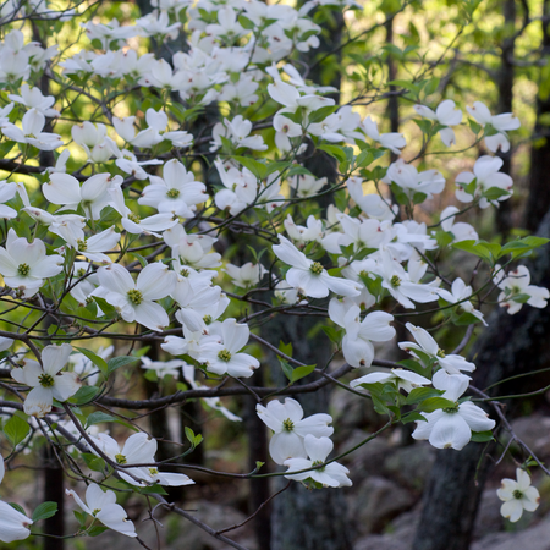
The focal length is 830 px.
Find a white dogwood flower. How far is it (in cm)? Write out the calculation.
Pixel: (311, 274)
Endpoints: (273, 249), (357, 295)
Size in the image = √((357 − 273)² + (295 − 249)²) = 96 px
True size ≈ 8.1 cm
Distance from the camera = focal length × true size / size in the image = 830 × 8.1 / 96 = 70.0 cm
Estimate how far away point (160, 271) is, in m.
0.641
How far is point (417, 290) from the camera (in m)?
0.738
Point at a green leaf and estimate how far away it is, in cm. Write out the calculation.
Pixel: (480, 249)
Endpoints: (454, 243), (499, 254)
Size in the image = √((499 − 454)² + (254 − 243)²) = 46 px
True size ≈ 4.1 cm
Distance from the camera = focal length × true size / size in the image = 830 × 4.1 / 46 = 74.0 cm
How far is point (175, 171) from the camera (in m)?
0.748
